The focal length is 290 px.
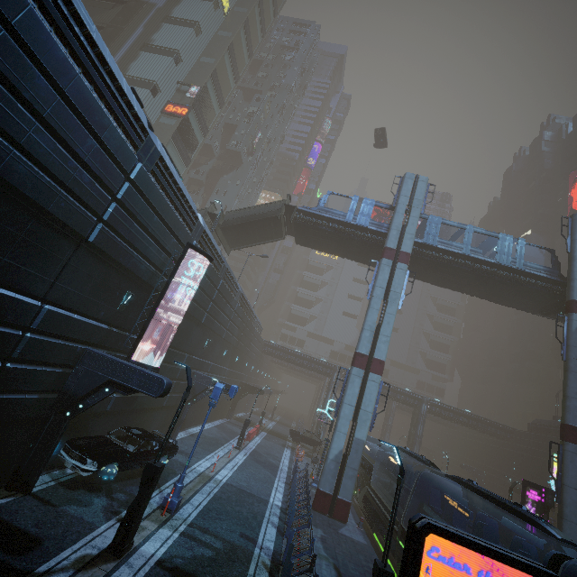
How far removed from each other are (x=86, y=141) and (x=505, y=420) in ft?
286

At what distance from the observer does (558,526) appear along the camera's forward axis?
1731 cm

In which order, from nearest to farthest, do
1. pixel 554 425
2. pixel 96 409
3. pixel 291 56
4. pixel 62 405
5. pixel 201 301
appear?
pixel 62 405 → pixel 96 409 → pixel 201 301 → pixel 554 425 → pixel 291 56

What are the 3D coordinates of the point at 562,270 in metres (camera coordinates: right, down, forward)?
(55.66, -3.76, 58.69)

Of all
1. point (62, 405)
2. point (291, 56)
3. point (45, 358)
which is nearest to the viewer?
point (45, 358)

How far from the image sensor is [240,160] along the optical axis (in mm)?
55469

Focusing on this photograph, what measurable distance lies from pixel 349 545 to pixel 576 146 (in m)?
92.7

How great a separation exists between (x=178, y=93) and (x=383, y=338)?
40587 millimetres

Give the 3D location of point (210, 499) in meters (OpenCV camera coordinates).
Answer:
(-3.86, 10.42, 14.28)

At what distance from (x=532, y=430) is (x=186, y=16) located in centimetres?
7386

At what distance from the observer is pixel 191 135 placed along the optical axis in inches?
1592

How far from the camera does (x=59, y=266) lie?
9281 millimetres

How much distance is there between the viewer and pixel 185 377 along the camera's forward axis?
21141mm

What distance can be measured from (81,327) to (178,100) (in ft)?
126

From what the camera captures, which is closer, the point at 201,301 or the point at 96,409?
the point at 96,409

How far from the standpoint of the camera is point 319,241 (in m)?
28.5

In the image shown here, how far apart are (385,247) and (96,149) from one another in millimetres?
20239

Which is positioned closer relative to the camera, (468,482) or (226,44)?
(468,482)

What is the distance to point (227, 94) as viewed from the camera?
151 ft

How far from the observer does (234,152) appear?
53.9m

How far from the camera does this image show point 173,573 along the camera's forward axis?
8711 millimetres

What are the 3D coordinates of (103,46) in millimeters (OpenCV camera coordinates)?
(-5840, -7630, 9094)

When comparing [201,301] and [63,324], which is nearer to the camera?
[63,324]
